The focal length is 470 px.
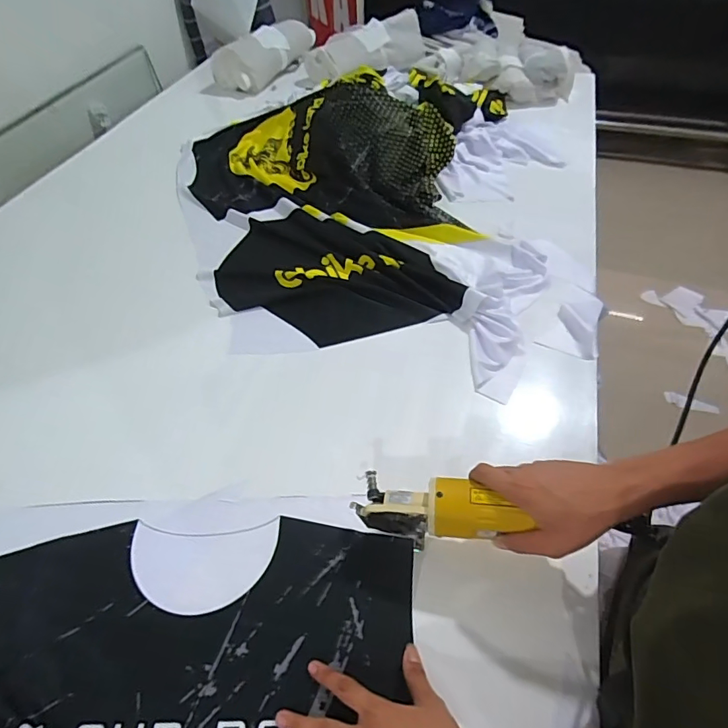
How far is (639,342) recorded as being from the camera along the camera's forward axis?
1.927 m

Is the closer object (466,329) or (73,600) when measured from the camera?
(73,600)

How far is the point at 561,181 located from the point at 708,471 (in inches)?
33.27

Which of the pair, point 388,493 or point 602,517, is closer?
point 602,517

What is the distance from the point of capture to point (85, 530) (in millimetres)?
567

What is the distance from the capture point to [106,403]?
720mm

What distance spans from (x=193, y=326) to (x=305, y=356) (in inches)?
8.36

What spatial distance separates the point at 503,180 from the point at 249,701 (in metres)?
1.035

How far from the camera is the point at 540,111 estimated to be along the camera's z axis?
4.167 ft

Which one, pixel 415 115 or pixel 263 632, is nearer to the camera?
pixel 263 632

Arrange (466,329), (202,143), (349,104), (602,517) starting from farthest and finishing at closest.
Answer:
(202,143)
(349,104)
(466,329)
(602,517)

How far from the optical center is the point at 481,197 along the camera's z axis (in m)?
1.009

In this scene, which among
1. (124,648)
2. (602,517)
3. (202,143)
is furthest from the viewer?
(202,143)

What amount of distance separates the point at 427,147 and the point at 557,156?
1.073 ft

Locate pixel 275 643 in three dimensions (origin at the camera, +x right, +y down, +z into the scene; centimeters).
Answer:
(-9.1, 28.7, 48.3)

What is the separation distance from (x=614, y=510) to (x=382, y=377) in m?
0.351

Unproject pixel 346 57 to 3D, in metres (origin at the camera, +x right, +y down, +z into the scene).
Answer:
(-0.051, -0.902, 1.377)

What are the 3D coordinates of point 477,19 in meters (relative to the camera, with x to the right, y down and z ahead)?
(0.388, -1.172, 1.594)

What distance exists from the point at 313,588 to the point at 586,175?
1.009 meters

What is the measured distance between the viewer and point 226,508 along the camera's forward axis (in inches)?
22.58

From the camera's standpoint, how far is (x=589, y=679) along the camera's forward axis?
459 millimetres

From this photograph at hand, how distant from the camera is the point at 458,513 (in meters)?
0.474

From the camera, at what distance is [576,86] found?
1.353 metres
